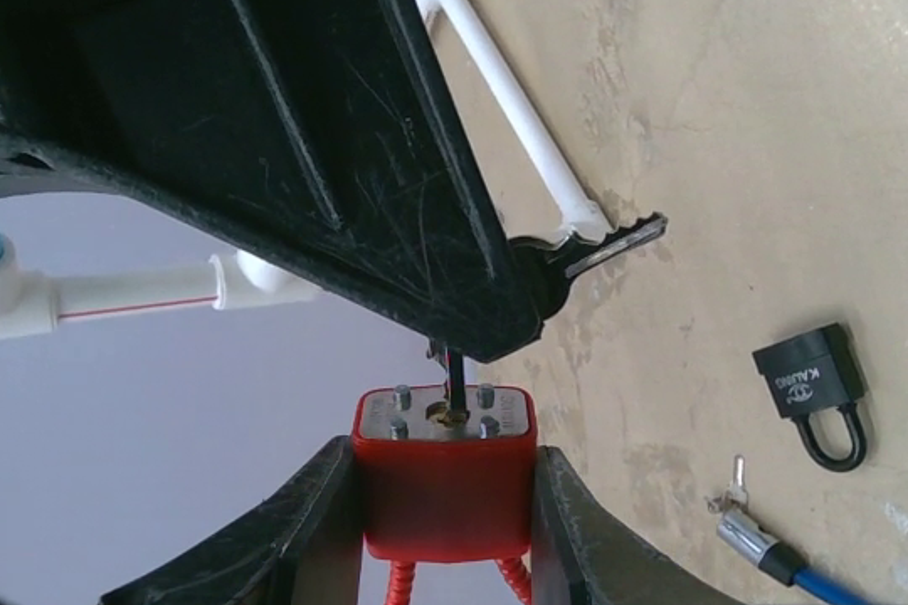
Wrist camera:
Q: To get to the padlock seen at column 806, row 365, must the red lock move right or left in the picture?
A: right
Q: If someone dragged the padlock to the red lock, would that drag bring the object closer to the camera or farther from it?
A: closer
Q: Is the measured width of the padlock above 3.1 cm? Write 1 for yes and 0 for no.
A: 1
